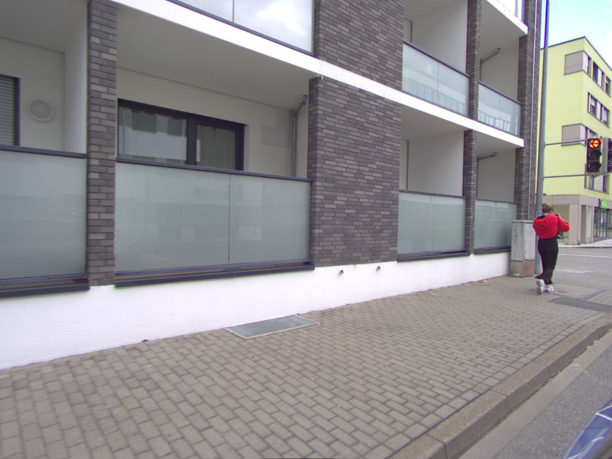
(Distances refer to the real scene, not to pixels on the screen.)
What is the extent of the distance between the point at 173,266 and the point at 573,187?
3564cm

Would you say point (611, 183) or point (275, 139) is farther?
point (611, 183)

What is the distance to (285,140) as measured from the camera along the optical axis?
7.19 meters

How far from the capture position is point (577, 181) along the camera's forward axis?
3084 cm

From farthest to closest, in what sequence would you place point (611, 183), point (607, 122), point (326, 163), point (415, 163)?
1. point (611, 183)
2. point (607, 122)
3. point (415, 163)
4. point (326, 163)

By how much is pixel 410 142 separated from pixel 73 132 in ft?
62.1

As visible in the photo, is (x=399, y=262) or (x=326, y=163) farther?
(x=399, y=262)

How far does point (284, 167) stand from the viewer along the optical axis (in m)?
7.25

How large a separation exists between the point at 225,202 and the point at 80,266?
66.1 inches

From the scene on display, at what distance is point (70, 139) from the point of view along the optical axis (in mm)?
20358

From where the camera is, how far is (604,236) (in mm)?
36829

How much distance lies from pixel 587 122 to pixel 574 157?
3.03 metres

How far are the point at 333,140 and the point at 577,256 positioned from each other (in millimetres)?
18466

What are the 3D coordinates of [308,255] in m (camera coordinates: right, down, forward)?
(0.03, 0.36, 5.52)

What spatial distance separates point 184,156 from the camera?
20.4 ft

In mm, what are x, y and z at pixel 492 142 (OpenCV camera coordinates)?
(4970, -2217, 10108)

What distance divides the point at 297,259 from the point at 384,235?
6.15ft

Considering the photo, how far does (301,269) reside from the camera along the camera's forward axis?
5355 millimetres

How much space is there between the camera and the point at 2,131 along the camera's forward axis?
15.3 ft

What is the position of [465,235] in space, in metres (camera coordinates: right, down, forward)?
(3.57, 0.12, 8.52)

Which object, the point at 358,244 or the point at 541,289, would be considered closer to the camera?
the point at 358,244

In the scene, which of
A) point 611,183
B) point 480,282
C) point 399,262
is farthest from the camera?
point 611,183

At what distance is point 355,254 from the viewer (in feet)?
19.7
